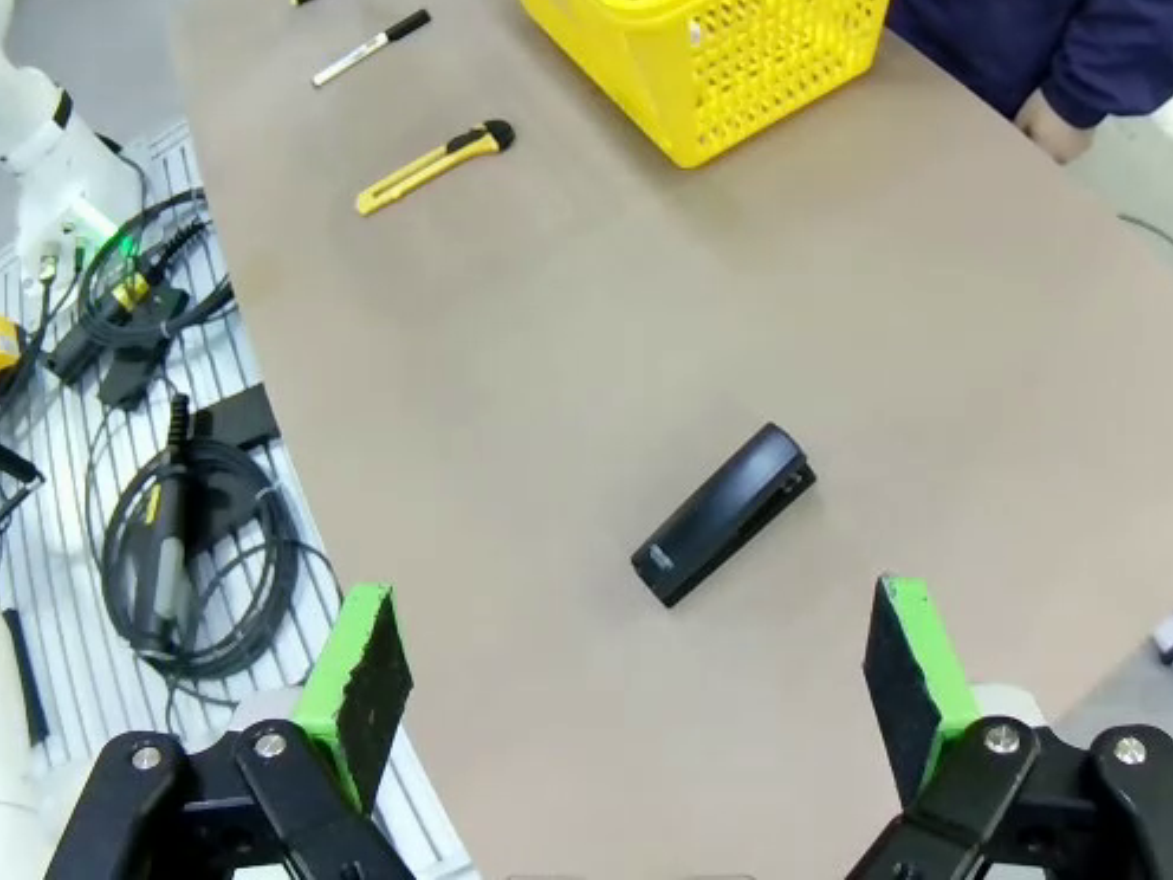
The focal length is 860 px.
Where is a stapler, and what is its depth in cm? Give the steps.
Pixel: (724, 512)
Opposite edges: (647, 584), (798, 445)
Apparent span = sqrt((798 - 647)^2 + (584 - 445)^2) = 205 px
Actual span ≈ 11.3 cm
Distance = focal length * actual span / apparent span = 860 * 11.3 / 205 = 47.4 cm
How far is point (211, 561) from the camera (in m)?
0.71
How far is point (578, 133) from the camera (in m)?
0.69
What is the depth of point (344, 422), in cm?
59.1
